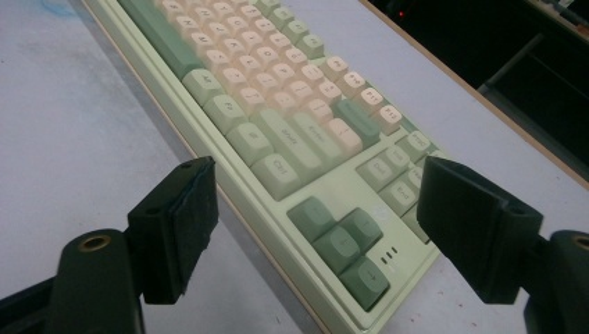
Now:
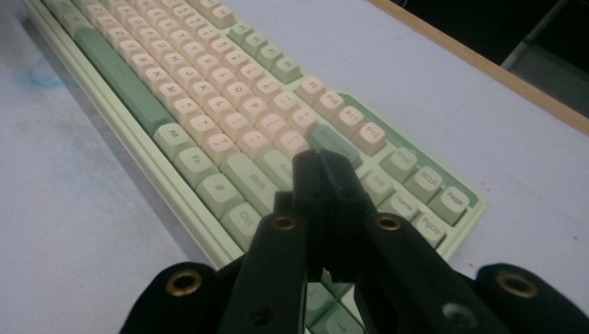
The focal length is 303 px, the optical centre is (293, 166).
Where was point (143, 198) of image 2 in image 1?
[164, 140]
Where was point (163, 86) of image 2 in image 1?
[194, 35]
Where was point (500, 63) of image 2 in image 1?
hidden
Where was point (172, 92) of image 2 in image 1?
[204, 42]
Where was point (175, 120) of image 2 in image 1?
[205, 68]
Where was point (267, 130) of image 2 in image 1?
[295, 94]
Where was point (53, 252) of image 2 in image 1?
[67, 176]
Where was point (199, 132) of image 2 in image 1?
[231, 83]
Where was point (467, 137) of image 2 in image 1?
[457, 142]
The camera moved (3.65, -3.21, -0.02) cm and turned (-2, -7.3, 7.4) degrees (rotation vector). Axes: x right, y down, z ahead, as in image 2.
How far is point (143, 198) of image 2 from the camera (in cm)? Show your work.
In image 1: (164, 140)
Lens distortion: small
With the camera's turn undone = (164, 140) rotated by (2, 7.3, -7.4) degrees = (204, 144)
Disparity in x = 204 - 143 = 61 px
Pixels from centre = 204 - 293 = -89 px
Depth = (focal length × move right - pixels from centre × move ahead) / disparity = (303 × 3.65 - (-89) × (-0.02)) / 61 = (1105.95 - 1.78) / 61 = 1104.17 / 61 = 18.1 cm
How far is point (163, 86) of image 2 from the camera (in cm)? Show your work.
In image 1: (194, 35)
Lens distortion: small
With the camera's turn undone = (194, 35) rotated by (2, 7.3, -7.4) degrees = (218, 38)
Disparity in x = 218 - 163 = 55 px
Pixels from centre = 218 - 293 = -75 px
Depth = (focal length × move right - pixels from centre × move ahead) / disparity = (303 × 3.65 - (-75) × (-0.02)) / 55 = (1105.95 - 1.5) / 55 = 1104.45 / 55 = 20.1 cm
